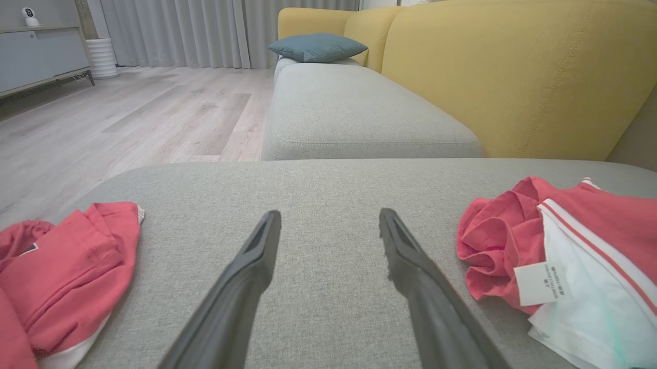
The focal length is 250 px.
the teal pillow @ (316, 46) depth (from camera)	1.49 m
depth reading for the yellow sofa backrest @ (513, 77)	0.59 m
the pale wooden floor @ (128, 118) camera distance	1.55 m
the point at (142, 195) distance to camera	0.31 m
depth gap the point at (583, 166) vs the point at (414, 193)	0.12 m
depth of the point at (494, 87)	0.65 m
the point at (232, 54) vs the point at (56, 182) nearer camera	The point at (56, 182)
